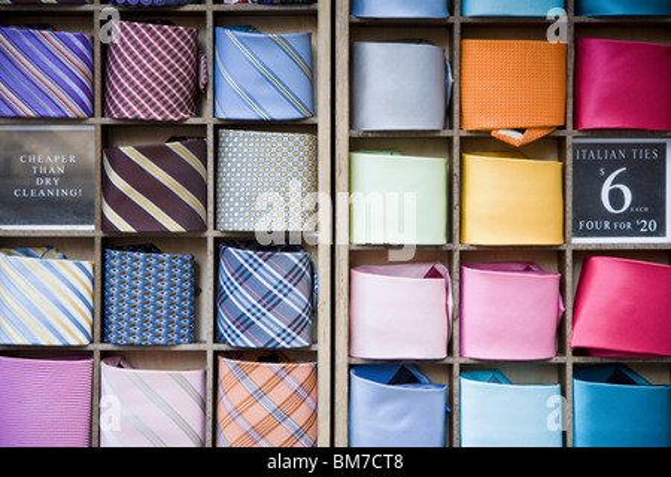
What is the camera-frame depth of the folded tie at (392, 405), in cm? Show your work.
Edge pixels: (348, 407), (448, 407)
Actual span across the view ≈ 35.7 cm
Span in pixels = 448 - 348 = 100 px
Focal length ≈ 600 px
Distance from the camera = focal length * actual span / span in pixels = 600 * 35.7 / 100 = 214.2 cm
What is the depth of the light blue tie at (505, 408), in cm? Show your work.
Edge pixels: (459, 408), (562, 408)
Actual span across the view ≈ 36.7 cm
Span in pixels = 562 - 459 = 103 px
Distance from the camera = focal length * actual span / span in pixels = 600 * 36.7 / 103 = 213.8 cm
